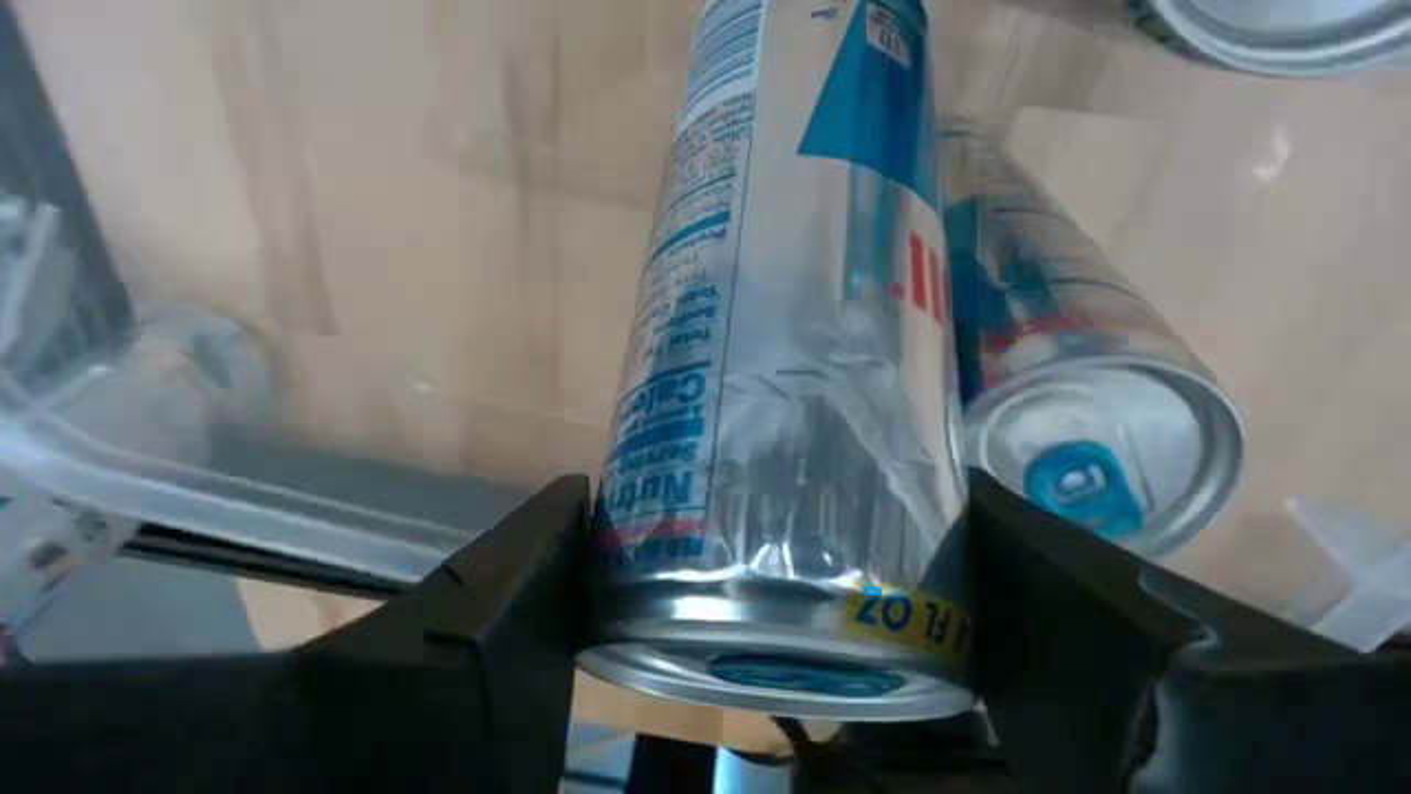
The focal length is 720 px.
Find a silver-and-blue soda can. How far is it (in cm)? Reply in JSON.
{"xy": [781, 607], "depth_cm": 7.5}
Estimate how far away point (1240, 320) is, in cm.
23.9
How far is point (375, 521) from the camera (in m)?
0.32
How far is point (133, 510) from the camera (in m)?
0.23
